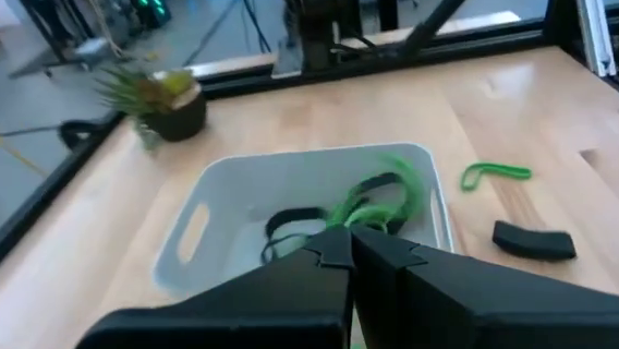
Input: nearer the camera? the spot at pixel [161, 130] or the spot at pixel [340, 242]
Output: the spot at pixel [340, 242]
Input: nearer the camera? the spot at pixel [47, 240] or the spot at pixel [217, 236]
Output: the spot at pixel [217, 236]
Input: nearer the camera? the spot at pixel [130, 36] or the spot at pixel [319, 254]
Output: the spot at pixel [319, 254]
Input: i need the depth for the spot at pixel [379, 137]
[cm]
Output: 43.3 centimetres
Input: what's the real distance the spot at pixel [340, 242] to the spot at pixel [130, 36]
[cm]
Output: 438.0 centimetres
